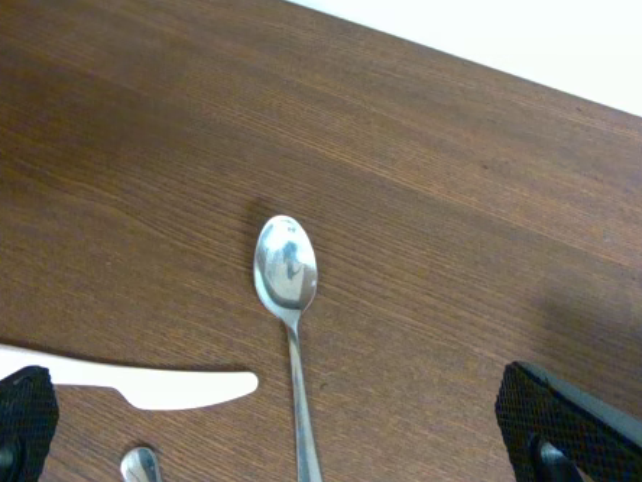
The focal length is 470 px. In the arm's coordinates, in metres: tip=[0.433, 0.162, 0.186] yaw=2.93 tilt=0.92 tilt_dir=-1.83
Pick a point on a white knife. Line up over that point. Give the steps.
White knife: at (158, 390)
Going straight down, the gripper lands at: (258, 435)
Gap right in the picture ≈ -0.059 m
Gap up in the picture ≈ 0.024 m
Picture right, in the arm's axes = (cos(yaw), sin(yaw)) = (cos(2.93), sin(2.93)) = (-0.978, 0.210)
Picture up, in the arm's axes = (-sin(yaw), cos(yaw)) = (-0.210, -0.978)
Move = gap right × picture right + gap up × picture up = -0.059 × (-0.978, 0.210) + 0.024 × (-0.210, -0.978) = (0.053, -0.036) m
Target = tip + move = (0.433, 0.162) + (0.053, -0.036) = (0.486, 0.126) m
Length of the move = √(0.053² + (-0.036)²) = 0.064 m
Lined up to begin with (within 0.02 m)? 0.064 ≥ 0.02, so no
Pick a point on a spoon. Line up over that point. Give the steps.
Spoon: at (284, 258)
Going straight down, the gripper lands at: (258, 435)
Gap right in the picture ≈ 0.013 m
Gap up in the picture ≈ 0.102 m
Picture right, in the arm's axes = (cos(yaw), sin(yaw)) = (cos(2.93), sin(2.93)) = (-0.978, 0.210)
Picture up, in the arm's axes = (-sin(yaw), cos(yaw)) = (-0.210, -0.978)
Move = gap right × picture right + gap up × picture up = 0.013 × (-0.978, 0.210) + 0.102 × (-0.210, -0.978) = (-0.034, -0.097) m
Target = tip + move = (0.433, 0.162) + (-0.034, -0.097) = (0.399, 0.065) m
Length of the move = √((-0.034)² + (-0.097)²) = 0.103 m
Lined up to begin with (within 0.02 m)? 0.103 ≥ 0.02, so no
